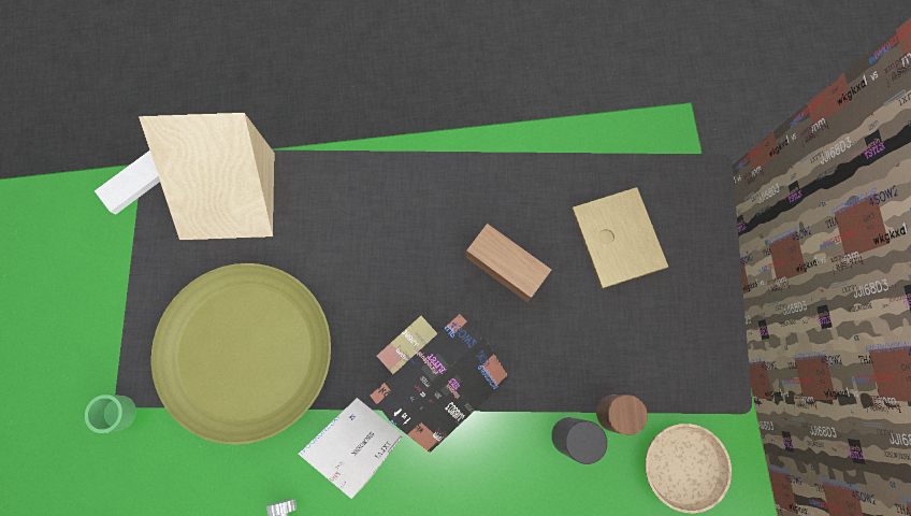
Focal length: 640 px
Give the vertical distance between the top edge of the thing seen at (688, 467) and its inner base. 0.016 metres.
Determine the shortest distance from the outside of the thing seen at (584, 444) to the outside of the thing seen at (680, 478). 0.056 metres.
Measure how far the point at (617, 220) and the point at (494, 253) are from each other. 0.147 metres.
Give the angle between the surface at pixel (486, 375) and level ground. 63°.
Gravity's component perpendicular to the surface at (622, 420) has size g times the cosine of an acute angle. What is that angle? 0°.
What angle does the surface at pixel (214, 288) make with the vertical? 66°.
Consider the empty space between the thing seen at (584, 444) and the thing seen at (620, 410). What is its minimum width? 0.015 metres.
